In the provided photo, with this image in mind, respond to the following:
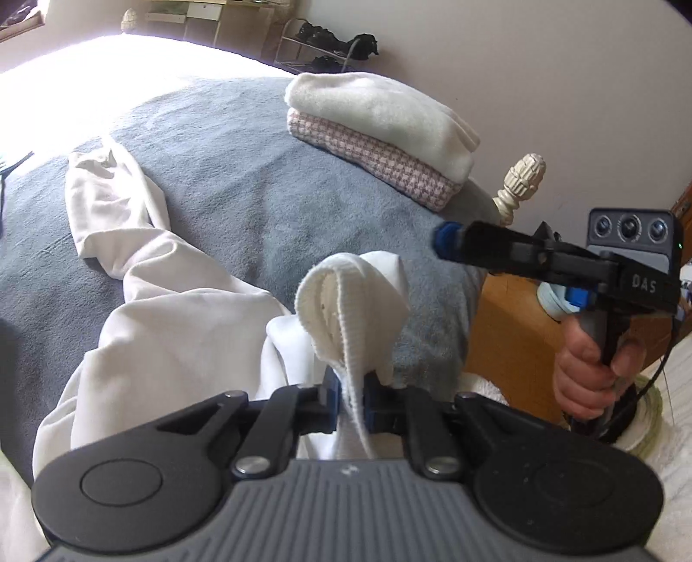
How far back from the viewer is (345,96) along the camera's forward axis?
1.306 feet

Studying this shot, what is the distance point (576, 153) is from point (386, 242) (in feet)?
5.249

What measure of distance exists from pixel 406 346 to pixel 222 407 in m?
0.240

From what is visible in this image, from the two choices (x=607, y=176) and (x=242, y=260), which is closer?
(x=242, y=260)

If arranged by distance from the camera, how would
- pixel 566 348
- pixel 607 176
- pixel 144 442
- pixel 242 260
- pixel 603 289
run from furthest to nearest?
1. pixel 607 176
2. pixel 242 260
3. pixel 566 348
4. pixel 603 289
5. pixel 144 442

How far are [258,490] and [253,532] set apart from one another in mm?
11

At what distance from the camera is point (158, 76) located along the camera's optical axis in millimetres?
522

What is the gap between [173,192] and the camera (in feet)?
1.038

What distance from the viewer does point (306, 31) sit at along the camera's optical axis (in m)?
1.275

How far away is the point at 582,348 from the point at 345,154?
422 mm

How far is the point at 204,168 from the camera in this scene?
35.9 centimetres

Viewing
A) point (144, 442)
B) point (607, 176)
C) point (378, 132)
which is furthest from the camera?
point (607, 176)

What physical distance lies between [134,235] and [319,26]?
5.602 feet

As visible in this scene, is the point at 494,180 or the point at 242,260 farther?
the point at 494,180

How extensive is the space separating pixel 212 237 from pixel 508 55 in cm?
167.6

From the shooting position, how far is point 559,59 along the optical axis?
0.995 m

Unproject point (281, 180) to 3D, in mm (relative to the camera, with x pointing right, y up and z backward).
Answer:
(-87, 149, -395)

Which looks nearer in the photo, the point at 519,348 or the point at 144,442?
the point at 144,442

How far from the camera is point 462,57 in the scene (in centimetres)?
123.2

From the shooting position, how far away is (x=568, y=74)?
1.020m

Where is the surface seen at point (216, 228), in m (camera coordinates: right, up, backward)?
(-0.136, 0.069, -0.308)

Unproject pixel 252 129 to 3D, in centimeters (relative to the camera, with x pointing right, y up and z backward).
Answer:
(-15.6, 27.1, -46.2)

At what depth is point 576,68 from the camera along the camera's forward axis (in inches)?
38.35
